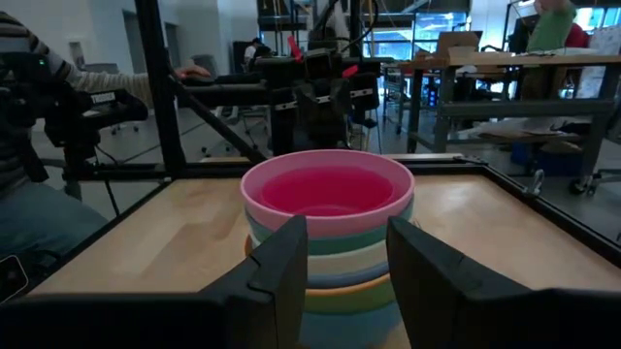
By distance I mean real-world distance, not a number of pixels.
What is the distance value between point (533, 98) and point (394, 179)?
2.75 metres

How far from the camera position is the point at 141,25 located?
640 mm

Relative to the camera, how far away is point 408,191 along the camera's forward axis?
0.25m

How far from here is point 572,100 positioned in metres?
2.31

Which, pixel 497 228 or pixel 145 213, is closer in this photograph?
pixel 497 228

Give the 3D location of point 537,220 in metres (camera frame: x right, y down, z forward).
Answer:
(0.365, 0.071, 0.510)

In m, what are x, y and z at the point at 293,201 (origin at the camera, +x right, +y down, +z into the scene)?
(-0.020, 0.025, 0.334)

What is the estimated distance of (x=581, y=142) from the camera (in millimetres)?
2601

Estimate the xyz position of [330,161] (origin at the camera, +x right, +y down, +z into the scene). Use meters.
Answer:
(0.019, -0.017, 0.342)

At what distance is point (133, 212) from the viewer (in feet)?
1.90

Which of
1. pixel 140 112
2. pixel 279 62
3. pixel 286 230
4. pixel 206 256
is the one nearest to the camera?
pixel 286 230

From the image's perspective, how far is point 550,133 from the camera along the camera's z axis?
257.3cm

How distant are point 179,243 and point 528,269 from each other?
47.6 cm

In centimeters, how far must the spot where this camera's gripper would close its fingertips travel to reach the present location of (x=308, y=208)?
23.2

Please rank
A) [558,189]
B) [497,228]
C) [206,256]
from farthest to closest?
[558,189] > [497,228] > [206,256]

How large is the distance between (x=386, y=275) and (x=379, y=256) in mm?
26

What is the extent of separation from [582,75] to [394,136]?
5.993 ft

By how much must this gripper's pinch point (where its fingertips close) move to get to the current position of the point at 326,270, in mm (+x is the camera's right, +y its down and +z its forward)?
(-1, 48, 116)

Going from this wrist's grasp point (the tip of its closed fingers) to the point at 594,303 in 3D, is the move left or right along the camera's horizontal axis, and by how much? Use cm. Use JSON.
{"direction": "right", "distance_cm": 2.1}

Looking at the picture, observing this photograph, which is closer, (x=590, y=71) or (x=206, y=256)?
(x=206, y=256)

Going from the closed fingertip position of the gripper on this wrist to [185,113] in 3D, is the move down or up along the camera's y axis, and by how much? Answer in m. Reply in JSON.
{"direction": "up", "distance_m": 0.163}

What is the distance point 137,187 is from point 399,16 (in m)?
5.29

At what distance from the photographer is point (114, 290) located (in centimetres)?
37.4

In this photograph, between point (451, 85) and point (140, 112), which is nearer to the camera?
point (140, 112)

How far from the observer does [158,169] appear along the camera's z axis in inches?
30.01

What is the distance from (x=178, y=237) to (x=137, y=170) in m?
0.38

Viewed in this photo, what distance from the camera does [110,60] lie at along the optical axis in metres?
4.42
